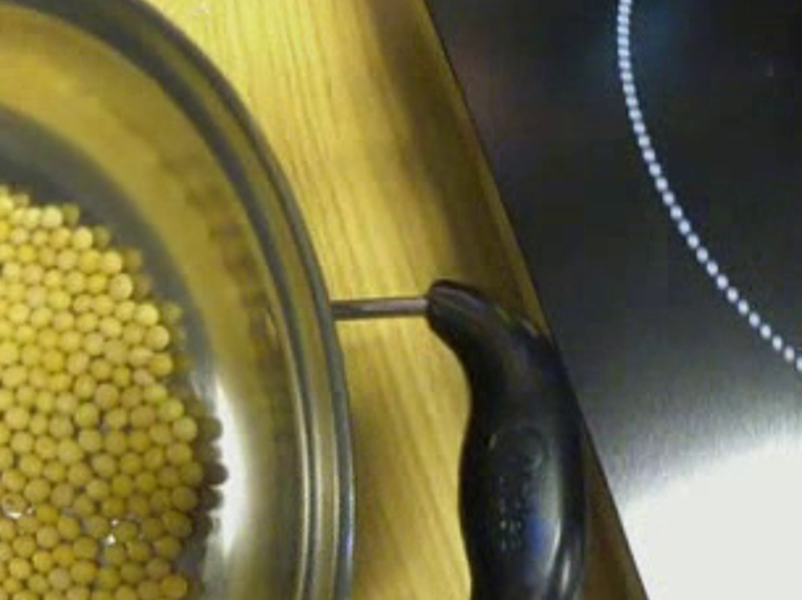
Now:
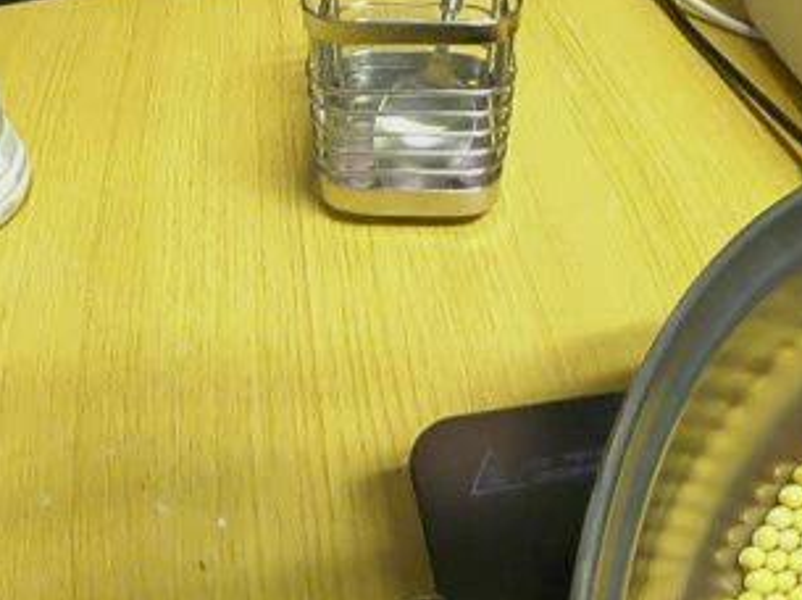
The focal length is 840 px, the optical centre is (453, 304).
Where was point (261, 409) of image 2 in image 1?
out of view
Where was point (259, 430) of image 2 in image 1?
out of view
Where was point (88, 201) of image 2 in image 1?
out of view
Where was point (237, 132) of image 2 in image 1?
out of view
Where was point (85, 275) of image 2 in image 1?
out of view
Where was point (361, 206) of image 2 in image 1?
out of view
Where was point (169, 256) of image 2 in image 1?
out of view
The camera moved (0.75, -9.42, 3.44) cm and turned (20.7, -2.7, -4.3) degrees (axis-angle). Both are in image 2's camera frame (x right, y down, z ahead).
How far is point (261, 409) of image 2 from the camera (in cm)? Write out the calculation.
Match in image 1: out of view, so can't triangulate
Depth: about 27.6 cm
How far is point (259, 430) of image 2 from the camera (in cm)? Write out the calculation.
Match in image 1: out of view, so can't triangulate
Depth: about 27.1 cm
